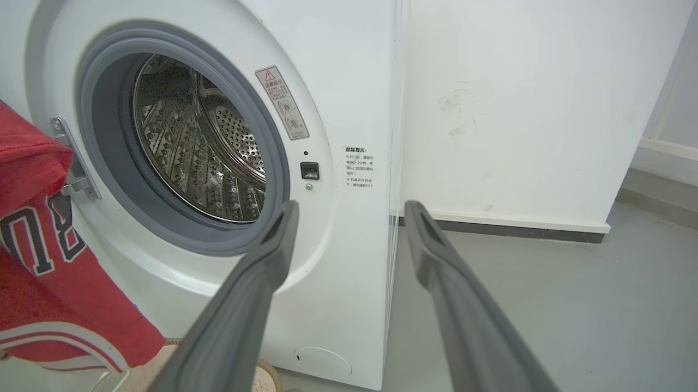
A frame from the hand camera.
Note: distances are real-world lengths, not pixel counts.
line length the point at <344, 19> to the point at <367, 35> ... 24 millimeters
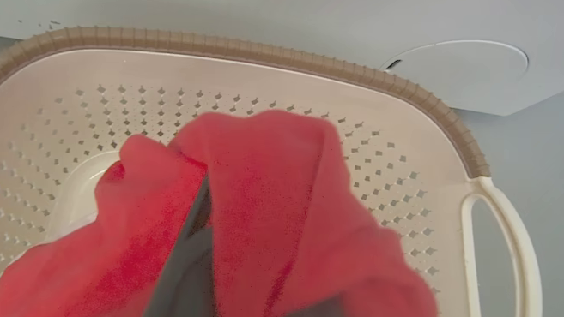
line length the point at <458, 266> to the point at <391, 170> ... 80 millimeters
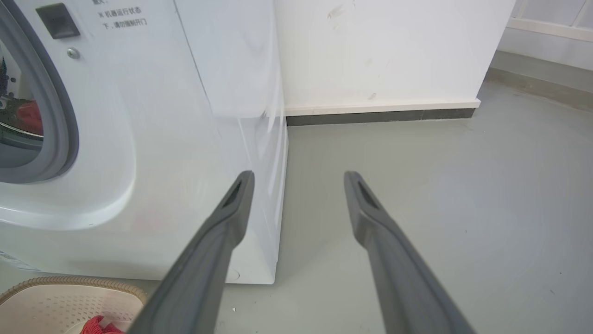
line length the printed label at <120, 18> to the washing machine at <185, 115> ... 74 millimeters
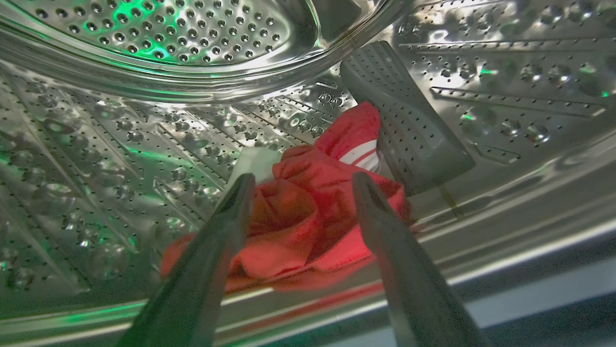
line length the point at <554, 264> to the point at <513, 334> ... 34 millimeters
